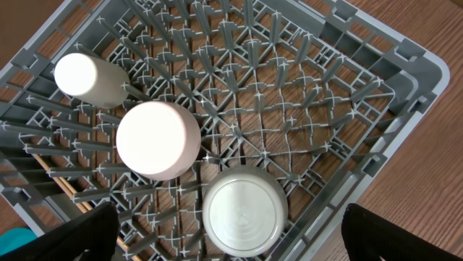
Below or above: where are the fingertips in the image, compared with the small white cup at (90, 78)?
Below.
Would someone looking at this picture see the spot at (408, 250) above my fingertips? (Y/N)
N.
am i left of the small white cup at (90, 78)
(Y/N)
N.
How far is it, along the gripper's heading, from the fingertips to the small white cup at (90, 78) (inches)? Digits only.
9.2
